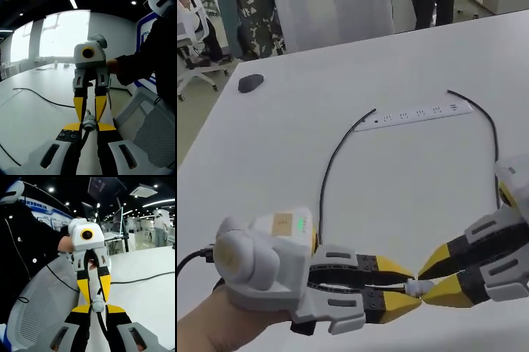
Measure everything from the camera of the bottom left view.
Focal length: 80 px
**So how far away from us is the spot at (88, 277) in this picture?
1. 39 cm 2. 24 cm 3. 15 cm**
3

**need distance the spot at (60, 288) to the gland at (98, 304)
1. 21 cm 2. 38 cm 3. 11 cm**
1

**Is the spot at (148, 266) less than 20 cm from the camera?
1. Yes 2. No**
2

